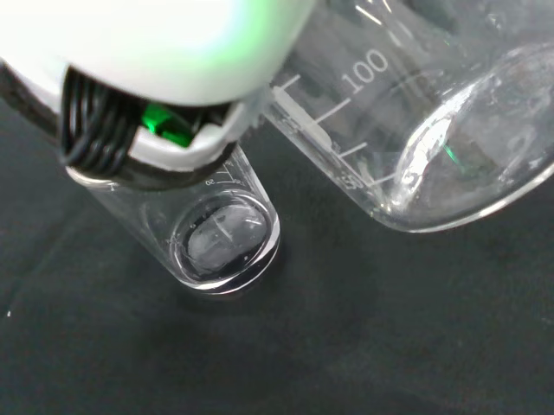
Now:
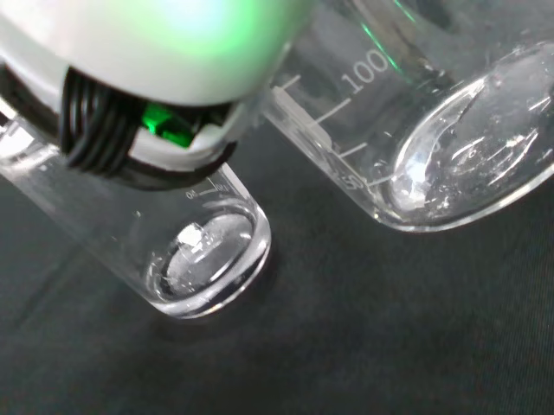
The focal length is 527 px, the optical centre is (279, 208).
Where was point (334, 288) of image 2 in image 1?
[335, 290]
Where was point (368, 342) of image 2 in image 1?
[362, 341]
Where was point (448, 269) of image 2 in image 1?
[425, 291]
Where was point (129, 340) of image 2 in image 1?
[152, 304]
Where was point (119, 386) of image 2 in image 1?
[150, 344]
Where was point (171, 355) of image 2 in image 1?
[195, 325]
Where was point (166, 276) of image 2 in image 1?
[186, 254]
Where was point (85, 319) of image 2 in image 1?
[104, 276]
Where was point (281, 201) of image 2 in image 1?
[286, 195]
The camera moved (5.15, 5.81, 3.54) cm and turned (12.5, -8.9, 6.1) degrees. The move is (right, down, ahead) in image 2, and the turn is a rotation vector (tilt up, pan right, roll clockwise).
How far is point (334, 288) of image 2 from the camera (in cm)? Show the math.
Match in image 1: (335, 290)
Lens distortion: small
Without the rotation = (335, 290) rotated by (-12.5, 8.9, -6.1) degrees = (442, 407)
Parallax in y = 407 − 288 = 119 px
Pixels from centre = 407 − 208 = 199 px
Depth = (focal length × move down − pixels from centre × move ahead) / parallax = (527 × 5.81 − 199 × 3.54) / 119 = (3061.87 − 704.46) / 119 = 2357.41 / 119 = 19.8 cm
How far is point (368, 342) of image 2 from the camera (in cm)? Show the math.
Match in image 1: (362, 341)
Lens distortion: small
Without the rotation = (362, 341) rotated by (-12.5, 8.9, -6.1) degrees = (482, 465)
Parallax in y = 465 − 342 = 123 px
Pixels from centre = 465 − 208 = 257 px
Depth = (focal length × move down − pixels from centre × move ahead) / parallax = (527 × 5.81 − 257 × 3.54) / 123 = (3061.87 − 909.78) / 123 = 2152.09 / 123 = 17.5 cm
